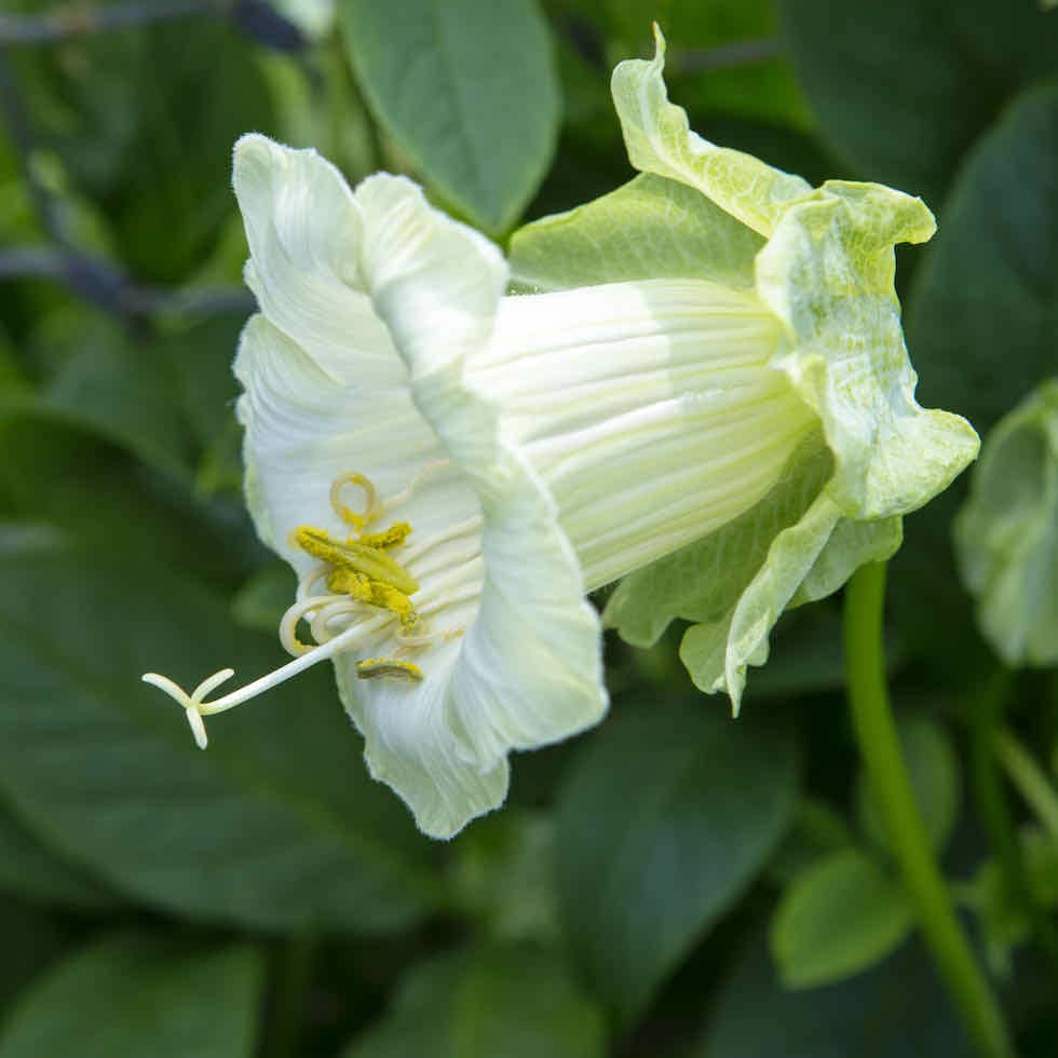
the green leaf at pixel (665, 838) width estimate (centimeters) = 2.0
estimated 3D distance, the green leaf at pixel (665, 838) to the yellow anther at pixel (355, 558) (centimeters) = 7.0
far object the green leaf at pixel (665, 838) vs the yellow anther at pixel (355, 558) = green leaf
